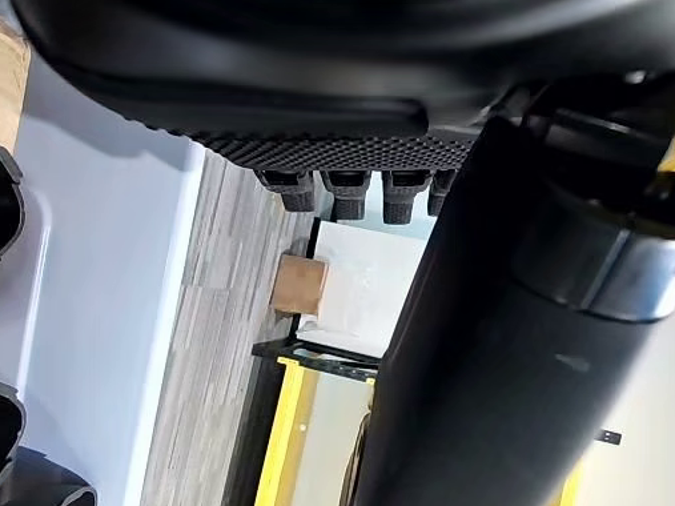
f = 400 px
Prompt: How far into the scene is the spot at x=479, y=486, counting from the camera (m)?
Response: 0.065 metres.

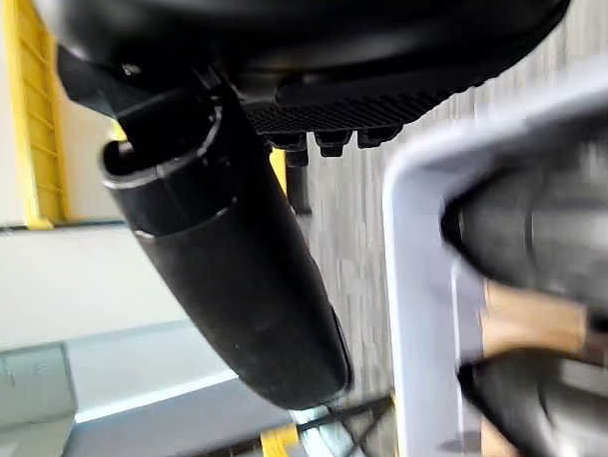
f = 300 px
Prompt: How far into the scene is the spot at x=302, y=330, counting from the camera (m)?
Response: 0.068 metres.

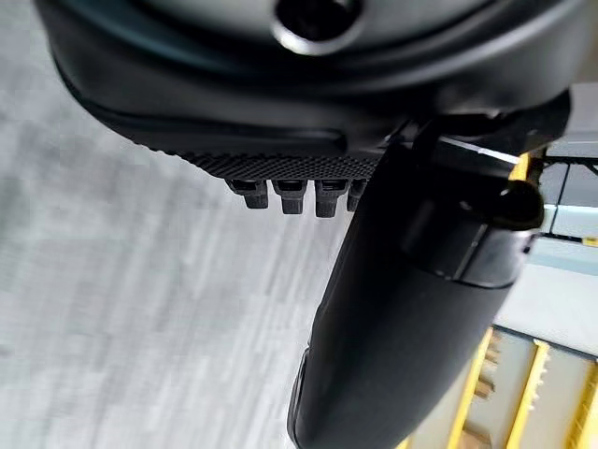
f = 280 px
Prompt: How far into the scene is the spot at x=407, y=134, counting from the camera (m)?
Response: 0.055 metres.

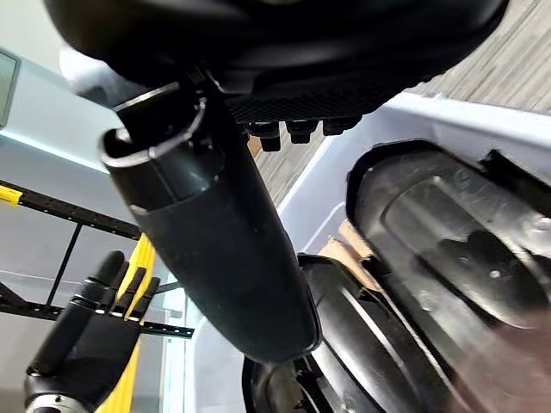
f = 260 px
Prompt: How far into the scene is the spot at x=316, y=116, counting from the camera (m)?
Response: 0.074 metres.

